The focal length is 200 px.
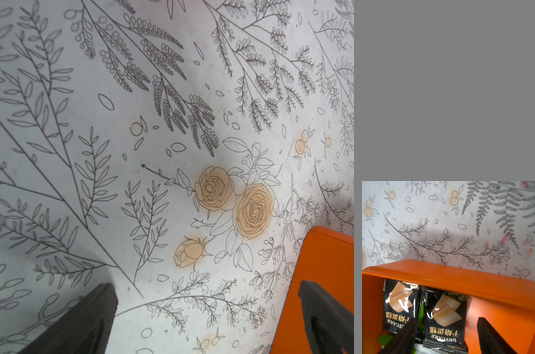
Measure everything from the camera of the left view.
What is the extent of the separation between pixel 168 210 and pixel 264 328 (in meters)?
0.141

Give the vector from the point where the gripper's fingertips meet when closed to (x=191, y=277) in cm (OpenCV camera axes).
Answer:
(-0.3, 0.9, 3.1)

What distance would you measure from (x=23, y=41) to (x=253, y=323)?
0.212 m

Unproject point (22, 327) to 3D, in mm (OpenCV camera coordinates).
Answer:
(-65, 60, 93)

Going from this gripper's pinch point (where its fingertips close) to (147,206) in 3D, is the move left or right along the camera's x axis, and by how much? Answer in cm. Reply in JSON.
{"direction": "left", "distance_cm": 2.7}

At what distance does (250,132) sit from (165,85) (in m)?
0.063

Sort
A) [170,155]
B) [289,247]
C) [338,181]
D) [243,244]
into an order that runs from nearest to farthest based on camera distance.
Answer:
[170,155]
[243,244]
[289,247]
[338,181]

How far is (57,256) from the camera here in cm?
9.5

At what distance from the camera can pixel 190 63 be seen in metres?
0.108

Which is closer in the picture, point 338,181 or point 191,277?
point 191,277

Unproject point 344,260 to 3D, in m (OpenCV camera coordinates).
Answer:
(0.131, 0.061, 0.139)

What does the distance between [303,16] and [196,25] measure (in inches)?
3.75

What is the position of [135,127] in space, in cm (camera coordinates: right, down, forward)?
(-2.0, -2.3, 10.1)

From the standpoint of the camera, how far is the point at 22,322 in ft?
0.305

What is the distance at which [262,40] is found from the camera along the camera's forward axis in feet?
0.408

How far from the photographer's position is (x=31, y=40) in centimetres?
8.3

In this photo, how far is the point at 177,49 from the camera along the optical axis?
10.4 cm

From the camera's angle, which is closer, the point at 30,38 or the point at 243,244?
the point at 30,38

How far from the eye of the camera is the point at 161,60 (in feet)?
0.334

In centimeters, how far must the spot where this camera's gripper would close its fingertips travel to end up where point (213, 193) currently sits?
5.2

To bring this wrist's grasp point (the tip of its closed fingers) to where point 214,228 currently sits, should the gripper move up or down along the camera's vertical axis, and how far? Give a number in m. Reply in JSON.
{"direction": "up", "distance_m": 0.019}

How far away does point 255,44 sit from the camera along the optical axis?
0.122 m

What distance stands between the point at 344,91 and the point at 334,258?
0.143m

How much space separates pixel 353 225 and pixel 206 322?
203mm

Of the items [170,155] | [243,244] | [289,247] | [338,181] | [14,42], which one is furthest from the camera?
[338,181]

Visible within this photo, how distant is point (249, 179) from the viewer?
13.5 centimetres
